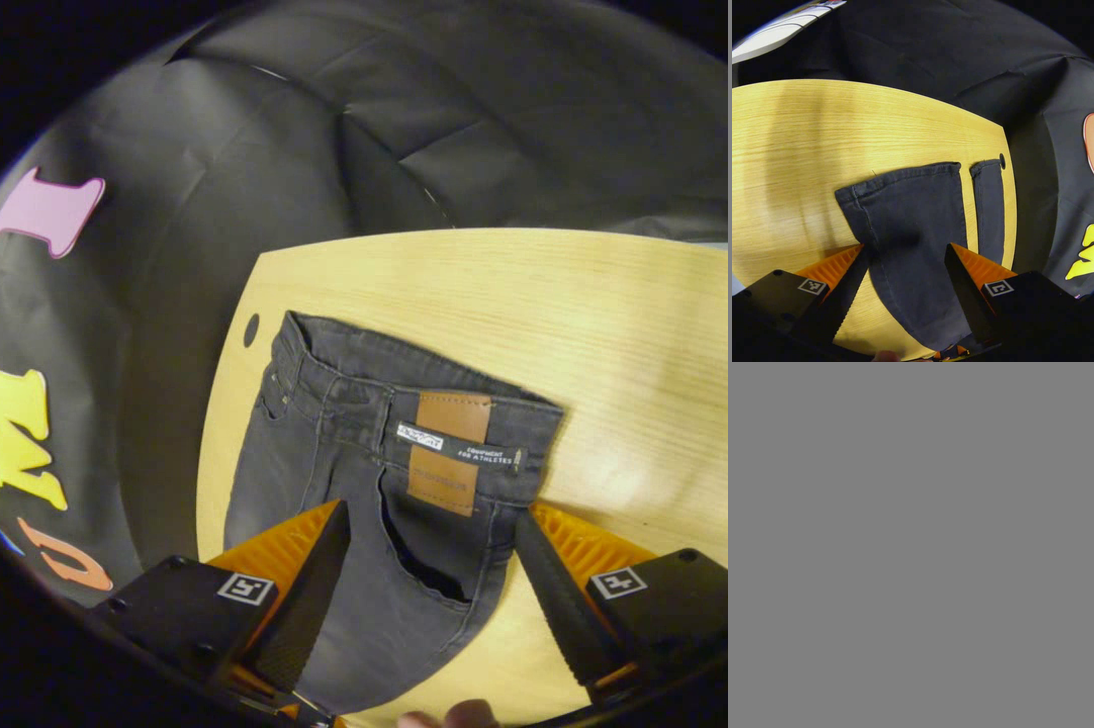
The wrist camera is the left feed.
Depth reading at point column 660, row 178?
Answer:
15.2 inches
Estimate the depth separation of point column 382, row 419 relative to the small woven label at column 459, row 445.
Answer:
1.9 inches
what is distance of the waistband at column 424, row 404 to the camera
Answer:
7.1 inches
